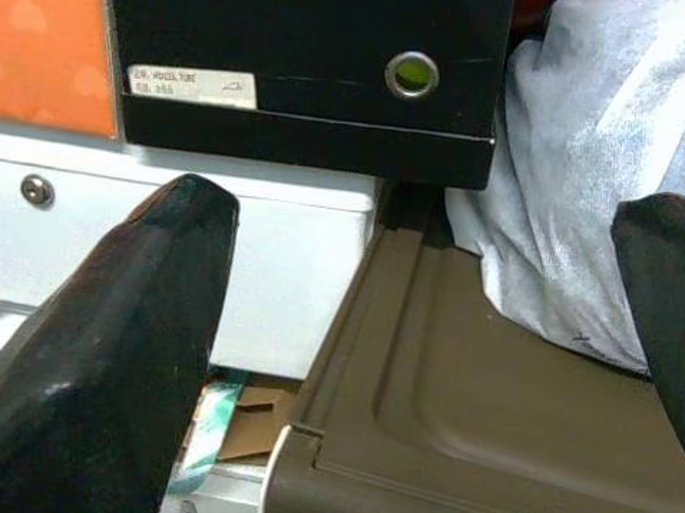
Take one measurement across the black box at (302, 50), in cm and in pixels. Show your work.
Real span ≈ 20.4 cm
Edge pixels: (114, 29), (502, 73)
Span in the image = √((502 − 114)² + (73 − 29)²) = 390 px
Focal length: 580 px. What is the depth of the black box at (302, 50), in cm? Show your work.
Depth = focal length × real span / span in the image = 580 × 20.4 / 390 = 30.3 cm
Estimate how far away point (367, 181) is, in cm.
35.1
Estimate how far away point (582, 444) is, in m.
0.258
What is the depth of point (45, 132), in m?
0.359
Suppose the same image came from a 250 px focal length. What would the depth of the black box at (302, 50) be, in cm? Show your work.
Depth = focal length × real span / span in the image = 250 × 20.4 / 390 = 13.1 cm
